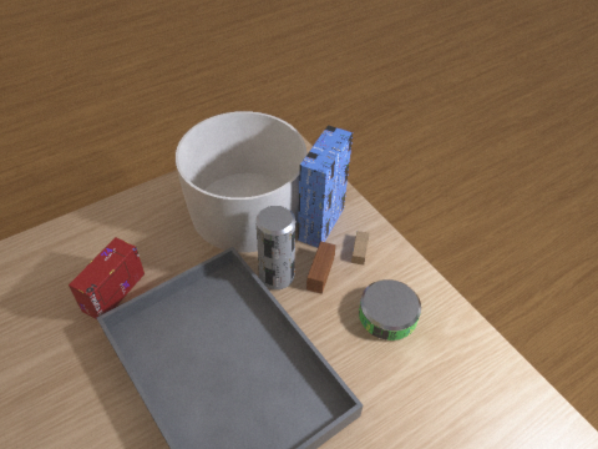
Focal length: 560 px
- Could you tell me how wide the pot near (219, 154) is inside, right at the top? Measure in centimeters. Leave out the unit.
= 18.7
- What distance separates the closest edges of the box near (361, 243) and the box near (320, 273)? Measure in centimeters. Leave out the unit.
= 2.7
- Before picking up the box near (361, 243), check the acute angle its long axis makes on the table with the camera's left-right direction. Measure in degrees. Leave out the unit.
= 78
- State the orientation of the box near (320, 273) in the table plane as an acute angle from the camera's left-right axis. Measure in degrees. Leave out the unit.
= 73
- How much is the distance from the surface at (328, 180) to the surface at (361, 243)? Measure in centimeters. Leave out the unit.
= 13.8
